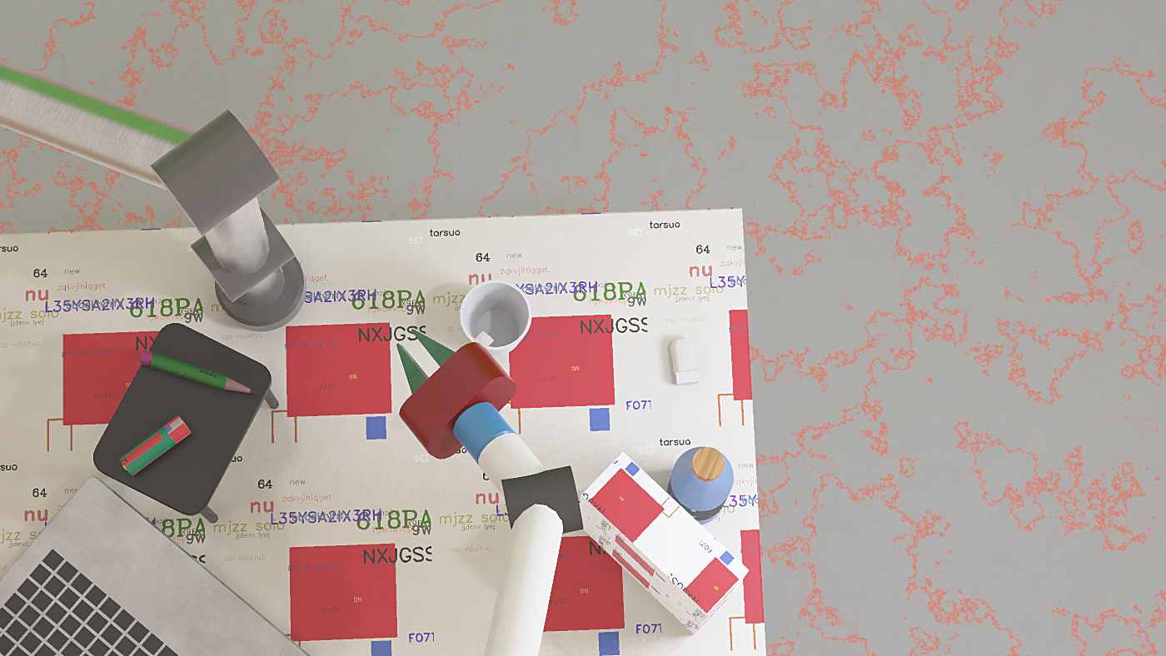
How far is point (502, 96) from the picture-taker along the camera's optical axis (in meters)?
3.403

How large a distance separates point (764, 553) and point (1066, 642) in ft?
1.319

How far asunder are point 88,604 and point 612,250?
0.644 metres

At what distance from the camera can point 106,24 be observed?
11.212 feet

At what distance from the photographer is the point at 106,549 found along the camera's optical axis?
8.412 feet

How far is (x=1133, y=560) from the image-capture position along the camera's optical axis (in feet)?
10.784

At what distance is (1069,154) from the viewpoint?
11.139 ft

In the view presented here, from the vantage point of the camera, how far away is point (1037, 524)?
329.5 centimetres

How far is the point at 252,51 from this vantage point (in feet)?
11.194

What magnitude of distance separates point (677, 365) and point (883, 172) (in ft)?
2.873

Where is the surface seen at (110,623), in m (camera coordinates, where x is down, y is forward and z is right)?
(0.297, 2.548, -0.473)

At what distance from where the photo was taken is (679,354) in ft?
8.545

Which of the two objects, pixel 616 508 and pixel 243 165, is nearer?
pixel 243 165

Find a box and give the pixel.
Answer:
(659, 543)

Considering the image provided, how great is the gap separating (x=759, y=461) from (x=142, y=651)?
102.8cm

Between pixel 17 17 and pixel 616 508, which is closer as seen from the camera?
pixel 616 508

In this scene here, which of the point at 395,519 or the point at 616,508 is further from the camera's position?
the point at 395,519

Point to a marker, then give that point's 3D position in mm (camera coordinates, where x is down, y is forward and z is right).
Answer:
(191, 372), at (43, 2462, -378)

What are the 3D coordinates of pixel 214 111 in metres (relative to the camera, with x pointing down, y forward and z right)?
(-0.288, 3.395, -0.492)
